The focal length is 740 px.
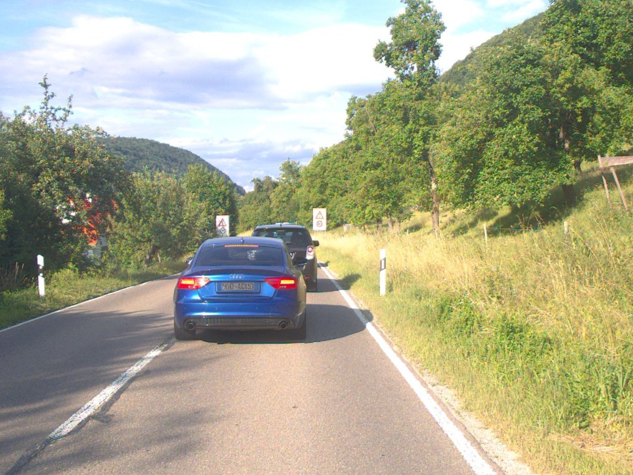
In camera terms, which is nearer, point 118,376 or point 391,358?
point 118,376

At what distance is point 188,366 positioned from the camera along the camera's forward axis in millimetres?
8399

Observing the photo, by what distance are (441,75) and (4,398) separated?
27203 millimetres

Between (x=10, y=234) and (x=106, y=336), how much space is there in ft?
35.7

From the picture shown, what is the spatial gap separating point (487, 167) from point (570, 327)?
19.5 metres

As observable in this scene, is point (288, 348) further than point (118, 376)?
Yes

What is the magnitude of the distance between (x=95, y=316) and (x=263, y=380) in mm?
7008

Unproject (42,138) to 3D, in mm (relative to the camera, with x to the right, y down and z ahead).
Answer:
(-9900, -3414, 26648)

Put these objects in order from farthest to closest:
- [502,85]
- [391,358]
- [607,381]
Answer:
1. [502,85]
2. [391,358]
3. [607,381]

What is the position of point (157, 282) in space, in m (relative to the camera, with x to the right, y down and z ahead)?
(-4.91, 1.33, 22.93)

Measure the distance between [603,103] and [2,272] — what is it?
19588 millimetres

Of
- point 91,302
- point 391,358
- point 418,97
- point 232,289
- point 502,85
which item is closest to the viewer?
point 391,358

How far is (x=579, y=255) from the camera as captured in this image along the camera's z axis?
1204 cm

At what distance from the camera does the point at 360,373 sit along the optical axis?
7.96m

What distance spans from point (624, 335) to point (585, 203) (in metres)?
20.1

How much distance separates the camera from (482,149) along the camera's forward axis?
25.9m

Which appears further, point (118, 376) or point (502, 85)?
point (502, 85)

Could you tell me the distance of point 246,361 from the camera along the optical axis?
8660mm

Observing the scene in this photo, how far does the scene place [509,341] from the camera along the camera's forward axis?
8.40 meters

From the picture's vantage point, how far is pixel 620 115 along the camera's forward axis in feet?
80.4

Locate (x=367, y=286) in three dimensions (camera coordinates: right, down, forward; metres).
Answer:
(1.26, 1.13, 18.13)

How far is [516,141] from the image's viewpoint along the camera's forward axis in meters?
24.4

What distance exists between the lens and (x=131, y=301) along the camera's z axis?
648 inches
